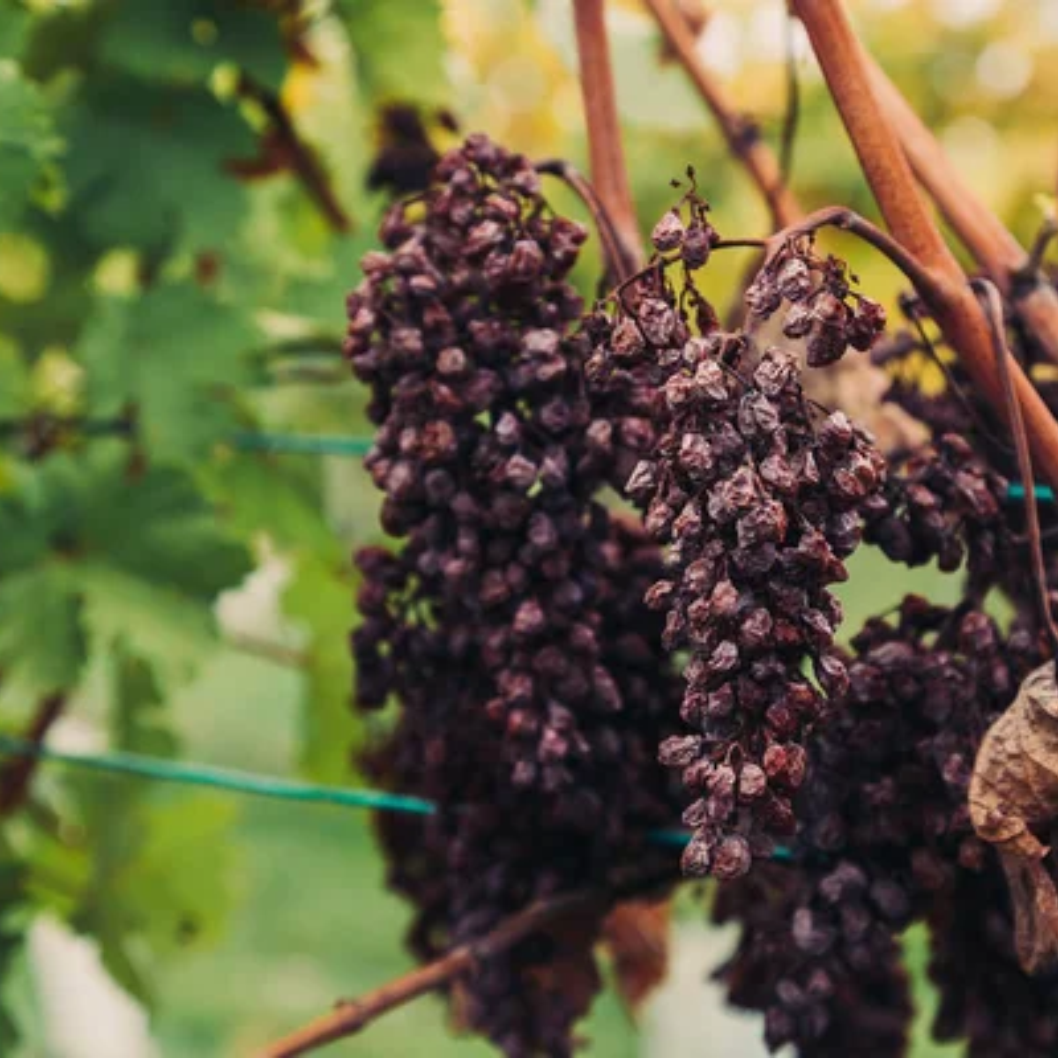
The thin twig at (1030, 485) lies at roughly 27.5 inches from the camera.
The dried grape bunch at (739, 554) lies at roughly 25.7 inches from the camera.
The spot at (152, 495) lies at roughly 37.2 inches from the camera.
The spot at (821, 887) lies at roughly 29.2 inches from the camera.
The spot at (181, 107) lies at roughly 39.8 inches from the camera.
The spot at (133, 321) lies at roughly 38.9 inches from the camera.
